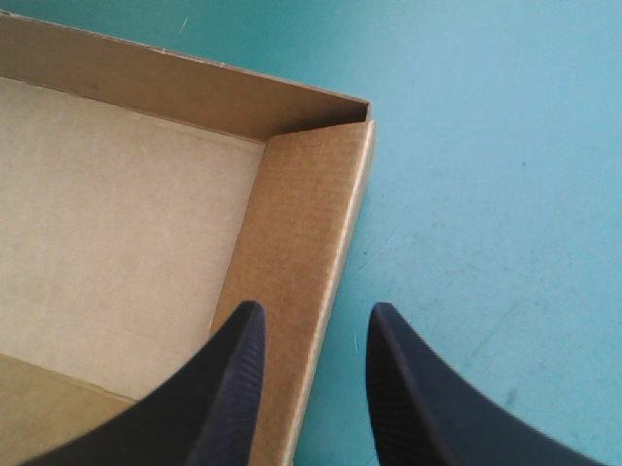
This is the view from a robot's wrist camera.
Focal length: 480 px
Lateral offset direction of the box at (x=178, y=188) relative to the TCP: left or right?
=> left
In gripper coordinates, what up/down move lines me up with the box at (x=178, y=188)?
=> 2.4 cm down
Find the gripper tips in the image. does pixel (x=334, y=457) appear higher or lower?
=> lower
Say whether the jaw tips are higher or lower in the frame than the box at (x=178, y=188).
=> lower
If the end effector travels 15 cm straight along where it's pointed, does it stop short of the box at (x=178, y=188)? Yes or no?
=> yes
